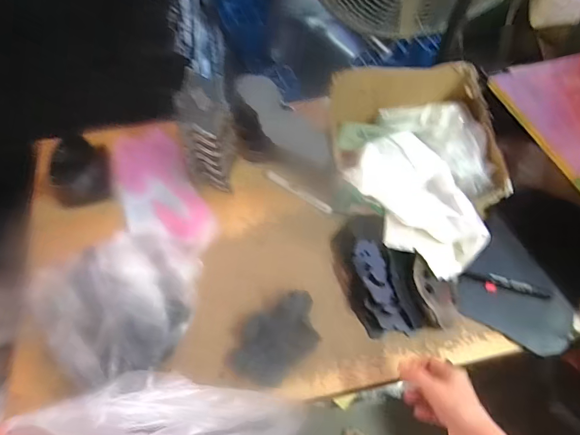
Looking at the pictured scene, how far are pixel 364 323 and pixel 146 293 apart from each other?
1.121ft

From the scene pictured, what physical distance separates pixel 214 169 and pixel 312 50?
3.035 ft

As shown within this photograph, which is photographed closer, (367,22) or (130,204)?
(130,204)

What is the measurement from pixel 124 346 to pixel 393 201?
49.3cm

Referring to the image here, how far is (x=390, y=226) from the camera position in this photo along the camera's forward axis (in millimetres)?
677

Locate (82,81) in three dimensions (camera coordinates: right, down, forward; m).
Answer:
(-0.655, -0.428, 1.212)

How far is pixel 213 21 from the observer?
1619 millimetres

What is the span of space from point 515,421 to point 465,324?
3.282 feet

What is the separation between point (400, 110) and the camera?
808mm

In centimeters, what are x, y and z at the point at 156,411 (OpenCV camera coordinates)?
(-13.7, 20.0, 39.8)

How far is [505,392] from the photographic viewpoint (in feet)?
4.48

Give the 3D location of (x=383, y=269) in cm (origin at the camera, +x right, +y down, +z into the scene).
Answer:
(15.2, 8.5, 64.8)

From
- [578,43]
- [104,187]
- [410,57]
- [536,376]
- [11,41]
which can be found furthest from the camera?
[410,57]

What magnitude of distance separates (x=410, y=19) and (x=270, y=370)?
1277 mm

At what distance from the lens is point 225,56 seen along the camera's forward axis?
1574 mm

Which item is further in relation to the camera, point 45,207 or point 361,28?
point 361,28

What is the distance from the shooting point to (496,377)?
1.38m

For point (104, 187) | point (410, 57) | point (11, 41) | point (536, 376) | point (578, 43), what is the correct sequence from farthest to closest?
point (410, 57), point (536, 376), point (11, 41), point (578, 43), point (104, 187)

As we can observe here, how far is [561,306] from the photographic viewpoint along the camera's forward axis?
630mm

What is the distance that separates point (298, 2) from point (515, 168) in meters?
0.95

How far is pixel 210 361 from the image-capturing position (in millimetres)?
591

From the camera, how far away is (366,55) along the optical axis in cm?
131.0

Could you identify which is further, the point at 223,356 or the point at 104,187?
the point at 104,187
